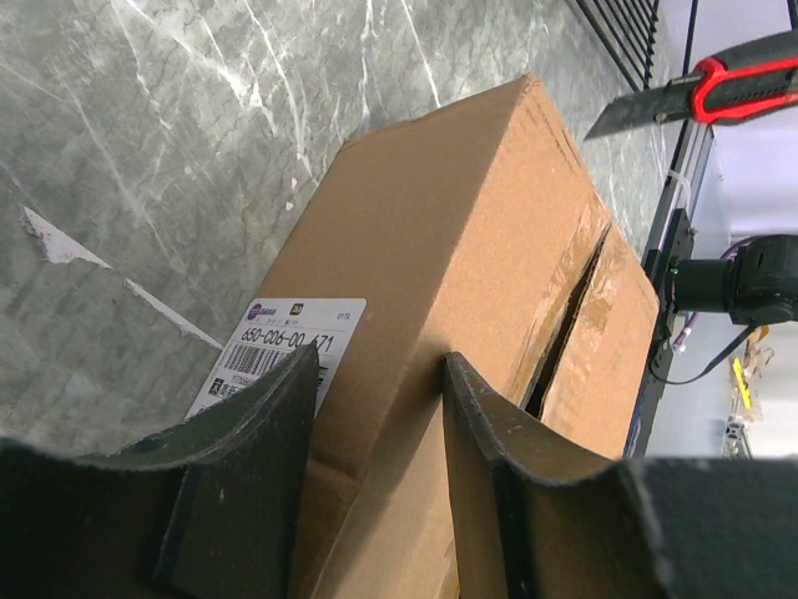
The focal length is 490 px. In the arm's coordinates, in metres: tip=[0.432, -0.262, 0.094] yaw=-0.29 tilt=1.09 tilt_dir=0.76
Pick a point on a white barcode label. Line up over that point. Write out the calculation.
White barcode label: pixel (276, 325)
Going straight down, the gripper lands at: (377, 360)
Error right in the picture ≈ -0.004 m
Error up in the picture ≈ 0.008 m
Picture right, in the arm's axes = (cos(yaw), sin(yaw)) = (cos(-0.29), sin(-0.29)) = (0.958, -0.286)
Picture up, in the arm's axes = (-sin(yaw), cos(yaw)) = (0.286, 0.958)
Move = error right × picture right + error up × picture up = -0.004 × (0.958, -0.286) + 0.008 × (0.286, 0.958) = (-0.002, 0.009) m
Target = tip + move = (0.432, -0.262) + (-0.002, 0.009) = (0.430, -0.253) m
Length of the move = √((-0.002)² + 0.009²) = 0.009 m
Lined up before the move (within 0.02 m)? 0.009 < 0.02, so yes
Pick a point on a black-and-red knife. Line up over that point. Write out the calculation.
Black-and-red knife: pixel (746, 81)
Going straight down, the gripper lands at: (377, 360)
Error right in the picture ≈ 0.143 m
Error up in the picture ≈ 0.111 m
Picture right, in the arm's axes = (cos(yaw), sin(yaw)) = (cos(-0.29), sin(-0.29)) = (0.958, -0.286)
Picture up, in the arm's axes = (-sin(yaw), cos(yaw)) = (0.286, 0.958)
Move = error right × picture right + error up × picture up = 0.143 × (0.958, -0.286) + 0.111 × (0.286, 0.958) = (0.169, 0.065) m
Target = tip + move = (0.432, -0.262) + (0.169, 0.065) = (0.601, -0.197) m
Length of the move = √(0.169² + 0.065²) = 0.181 m
Lined up before the move (within 0.02 m)? 0.181 ≥ 0.02, so no
